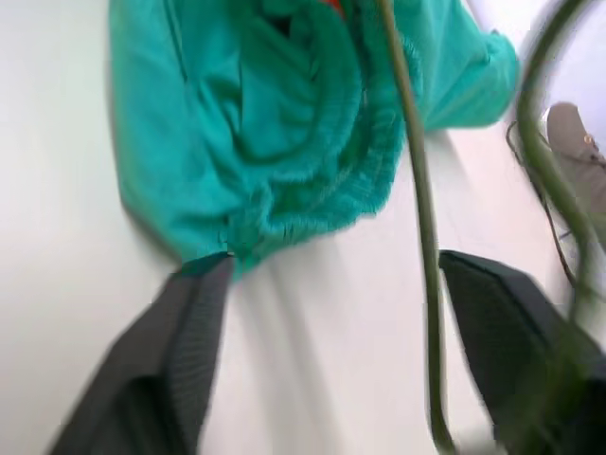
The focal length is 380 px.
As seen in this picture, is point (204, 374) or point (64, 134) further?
point (64, 134)

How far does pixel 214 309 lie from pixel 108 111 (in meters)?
0.10

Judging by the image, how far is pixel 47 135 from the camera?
12.3 cm

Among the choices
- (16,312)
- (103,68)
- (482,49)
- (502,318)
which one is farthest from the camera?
(482,49)

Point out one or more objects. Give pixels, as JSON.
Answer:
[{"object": "hanger wire", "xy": [422, 236]}]

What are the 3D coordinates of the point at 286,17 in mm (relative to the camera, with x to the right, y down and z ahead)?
(-6, -99, 175)

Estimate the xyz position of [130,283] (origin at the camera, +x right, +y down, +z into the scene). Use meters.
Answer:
(-0.055, 0.018, 0.121)

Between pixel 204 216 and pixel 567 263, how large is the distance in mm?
502

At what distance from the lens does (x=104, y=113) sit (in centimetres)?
13.6

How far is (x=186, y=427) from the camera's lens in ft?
0.21

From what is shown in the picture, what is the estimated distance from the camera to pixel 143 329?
0.07 meters

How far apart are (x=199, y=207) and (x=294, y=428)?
0.09 m

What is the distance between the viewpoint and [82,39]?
0.14 metres

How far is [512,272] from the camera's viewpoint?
7.9 centimetres

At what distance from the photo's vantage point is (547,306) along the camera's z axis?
68mm

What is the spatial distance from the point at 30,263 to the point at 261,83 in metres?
0.12

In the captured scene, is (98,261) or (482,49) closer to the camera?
(98,261)

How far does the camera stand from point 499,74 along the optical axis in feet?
0.99
